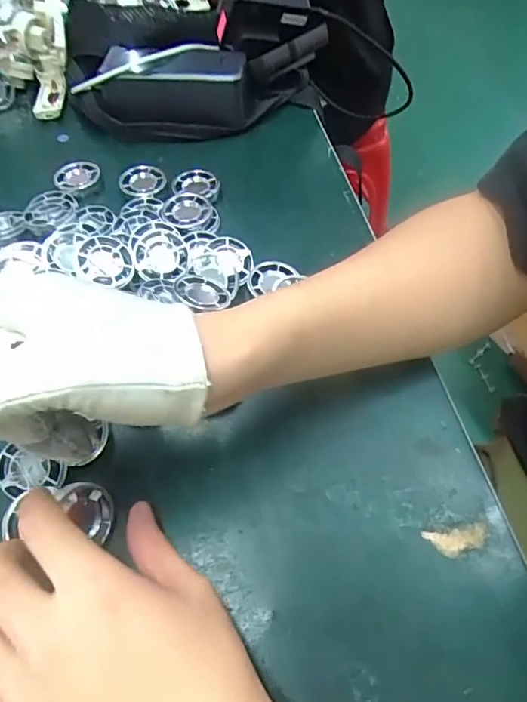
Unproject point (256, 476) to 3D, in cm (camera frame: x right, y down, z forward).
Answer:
(-0.4, 7.4, 30.5)

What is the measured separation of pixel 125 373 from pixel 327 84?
0.619 m

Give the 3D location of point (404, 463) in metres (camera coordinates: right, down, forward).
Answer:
(0.083, 0.066, 0.307)

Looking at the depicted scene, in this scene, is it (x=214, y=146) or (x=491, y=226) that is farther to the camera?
(x=214, y=146)

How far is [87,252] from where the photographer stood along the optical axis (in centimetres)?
35.7

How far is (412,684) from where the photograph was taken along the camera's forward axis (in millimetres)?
249

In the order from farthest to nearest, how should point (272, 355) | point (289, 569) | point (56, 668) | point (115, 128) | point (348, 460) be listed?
1. point (115, 128)
2. point (348, 460)
3. point (289, 569)
4. point (272, 355)
5. point (56, 668)

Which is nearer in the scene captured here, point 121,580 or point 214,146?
point 121,580

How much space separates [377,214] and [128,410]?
45.82 inches

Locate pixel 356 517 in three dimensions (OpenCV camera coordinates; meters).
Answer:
(0.052, 0.093, 0.292)

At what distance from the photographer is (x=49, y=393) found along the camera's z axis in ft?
0.625

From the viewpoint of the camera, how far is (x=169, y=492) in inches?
11.78

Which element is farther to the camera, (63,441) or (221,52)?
(221,52)

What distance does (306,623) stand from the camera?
0.264 metres

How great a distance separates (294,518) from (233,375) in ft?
0.347

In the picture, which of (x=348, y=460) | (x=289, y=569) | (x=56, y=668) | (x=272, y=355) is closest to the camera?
(x=56, y=668)

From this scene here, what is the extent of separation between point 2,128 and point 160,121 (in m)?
0.173

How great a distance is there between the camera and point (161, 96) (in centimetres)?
48.0

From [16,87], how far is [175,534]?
516 mm

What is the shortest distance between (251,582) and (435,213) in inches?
9.88

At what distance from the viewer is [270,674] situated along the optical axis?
0.249m

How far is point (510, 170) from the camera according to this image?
0.319 metres

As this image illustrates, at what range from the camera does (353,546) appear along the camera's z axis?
28.4 cm
